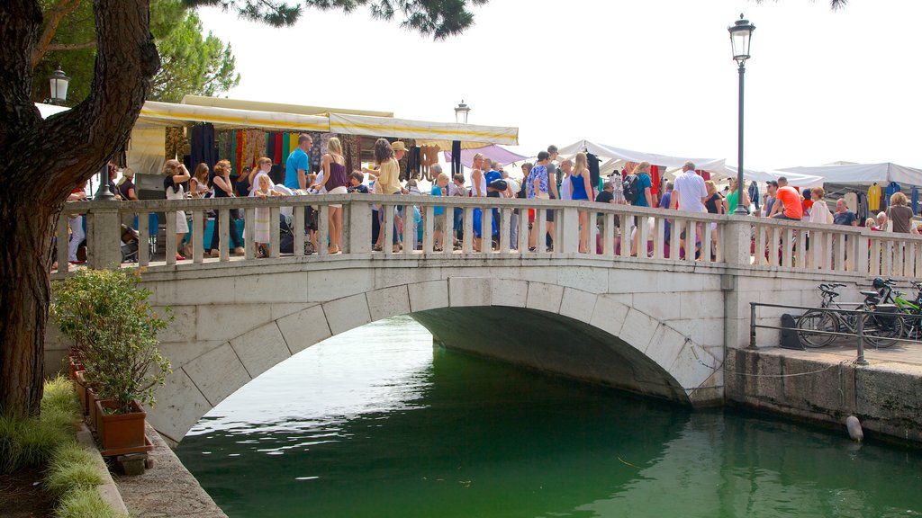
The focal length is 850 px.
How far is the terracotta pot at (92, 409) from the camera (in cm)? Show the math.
Edges: (92, 389), (90, 427)
Physical span ≈ 26.5 cm
Span in pixels = sqrt((92 - 90)^2 + (427 - 389)^2) = 38 px
Depth = focal length * physical span / span in pixels = 850 * 26.5 / 38 = 592.8 cm
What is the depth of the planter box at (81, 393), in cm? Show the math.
Edges: (77, 370), (86, 416)
Physical span ≈ 35.3 cm
Span in pixels = sqrt((86 - 77)^2 + (416 - 370)^2) = 47 px
Depth = focal length * physical span / span in pixels = 850 * 35.3 / 47 = 638.4 cm
